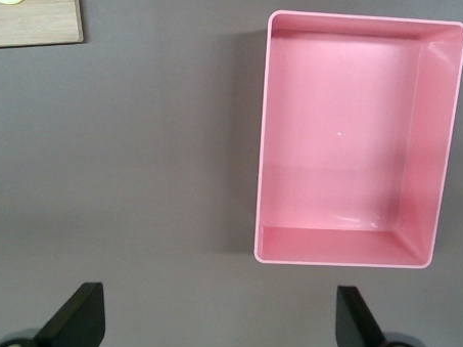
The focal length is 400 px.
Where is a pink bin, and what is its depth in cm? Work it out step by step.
Pixel: (362, 91)
Edge pixels: (262, 135), (447, 148)
Size in pixels = sqrt((447 - 262)^2 + (148 - 135)^2) = 185 px
Actual size: about 25.0 cm
Distance = focal length * actual size / size in pixels = 400 * 25.0 / 185 = 54.1 cm
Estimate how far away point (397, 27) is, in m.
0.50
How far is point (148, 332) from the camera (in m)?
0.65
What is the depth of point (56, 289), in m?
0.63
